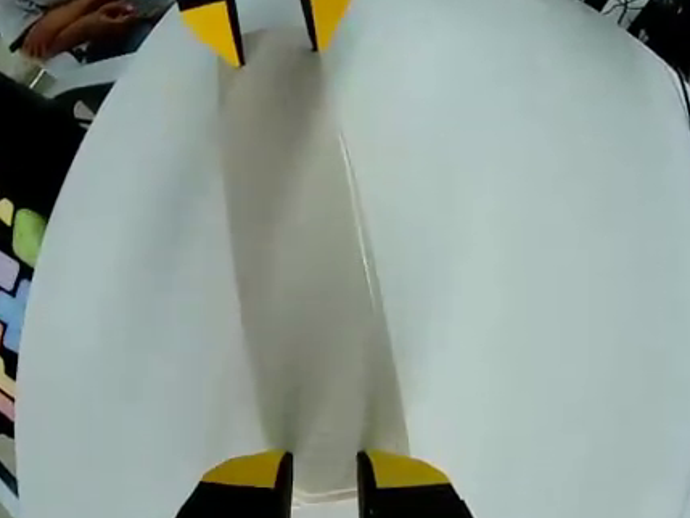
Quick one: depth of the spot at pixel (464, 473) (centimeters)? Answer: ~14cm.
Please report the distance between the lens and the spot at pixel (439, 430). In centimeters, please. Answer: ~14cm.
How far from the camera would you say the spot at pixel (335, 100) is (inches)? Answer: ~7in.
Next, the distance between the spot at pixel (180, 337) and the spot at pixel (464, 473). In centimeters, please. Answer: ~16cm.
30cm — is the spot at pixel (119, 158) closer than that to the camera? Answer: Yep.
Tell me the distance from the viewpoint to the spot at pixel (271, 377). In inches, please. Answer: ~5in.
